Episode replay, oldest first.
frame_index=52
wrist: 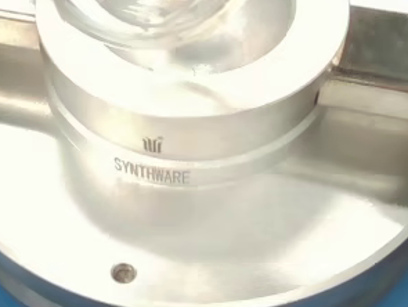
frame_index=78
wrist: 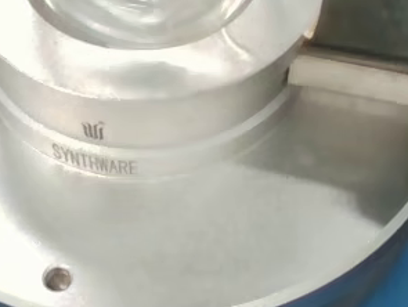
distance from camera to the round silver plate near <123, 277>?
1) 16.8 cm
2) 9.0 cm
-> 1) 16.8 cm
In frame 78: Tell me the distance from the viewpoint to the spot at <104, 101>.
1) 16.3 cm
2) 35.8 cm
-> 1) 16.3 cm
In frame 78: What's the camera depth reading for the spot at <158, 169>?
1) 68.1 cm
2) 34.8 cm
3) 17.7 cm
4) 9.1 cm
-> 3) 17.7 cm
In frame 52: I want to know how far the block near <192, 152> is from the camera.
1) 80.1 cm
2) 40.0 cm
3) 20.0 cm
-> 3) 20.0 cm
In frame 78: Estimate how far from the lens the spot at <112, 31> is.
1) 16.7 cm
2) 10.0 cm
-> 1) 16.7 cm
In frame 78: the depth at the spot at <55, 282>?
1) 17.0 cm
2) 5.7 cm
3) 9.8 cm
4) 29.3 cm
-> 1) 17.0 cm
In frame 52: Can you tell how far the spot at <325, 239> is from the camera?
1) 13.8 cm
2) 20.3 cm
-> 2) 20.3 cm
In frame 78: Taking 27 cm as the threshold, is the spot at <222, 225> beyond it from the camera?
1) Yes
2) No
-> 2) No
